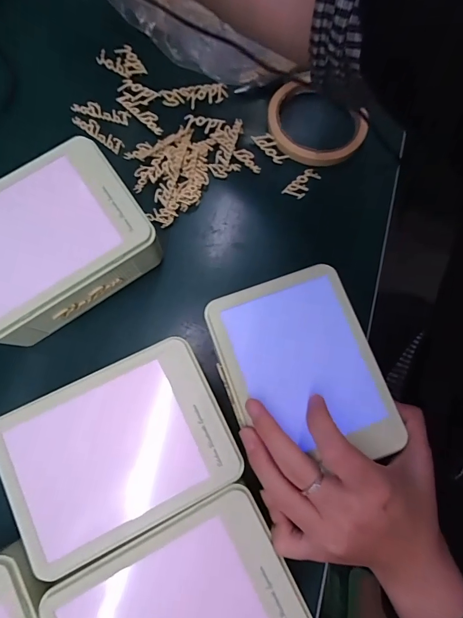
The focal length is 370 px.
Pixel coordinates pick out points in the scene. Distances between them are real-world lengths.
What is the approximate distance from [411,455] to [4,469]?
0.263 m

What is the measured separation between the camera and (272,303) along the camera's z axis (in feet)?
0.865

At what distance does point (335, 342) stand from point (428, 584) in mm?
162

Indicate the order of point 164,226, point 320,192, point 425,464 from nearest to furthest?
point 425,464 → point 164,226 → point 320,192

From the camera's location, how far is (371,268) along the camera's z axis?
0.403 meters

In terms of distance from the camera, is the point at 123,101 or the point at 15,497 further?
the point at 123,101

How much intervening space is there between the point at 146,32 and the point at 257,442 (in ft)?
1.211

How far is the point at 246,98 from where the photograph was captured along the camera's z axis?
365 millimetres

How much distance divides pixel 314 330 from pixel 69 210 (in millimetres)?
293

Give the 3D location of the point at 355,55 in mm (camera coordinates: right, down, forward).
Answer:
(70, -143, 208)

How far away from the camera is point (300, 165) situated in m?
0.350

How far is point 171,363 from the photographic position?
252 millimetres

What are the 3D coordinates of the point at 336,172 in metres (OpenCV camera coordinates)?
(0.103, -0.134, 0.361)

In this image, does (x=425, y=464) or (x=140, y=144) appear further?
(x=140, y=144)

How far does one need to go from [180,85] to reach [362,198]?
0.696 feet

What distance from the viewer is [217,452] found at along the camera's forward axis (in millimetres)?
239

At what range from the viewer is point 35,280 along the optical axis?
0.401m

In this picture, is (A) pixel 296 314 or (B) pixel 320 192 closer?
(A) pixel 296 314

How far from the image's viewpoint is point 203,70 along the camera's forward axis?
0.350m

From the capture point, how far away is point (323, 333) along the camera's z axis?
0.260m

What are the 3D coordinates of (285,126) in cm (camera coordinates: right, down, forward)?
(5.8, -19.8, 39.9)

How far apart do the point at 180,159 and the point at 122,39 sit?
13.9 centimetres

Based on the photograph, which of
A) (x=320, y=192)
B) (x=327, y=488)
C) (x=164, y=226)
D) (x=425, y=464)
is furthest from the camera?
(x=320, y=192)
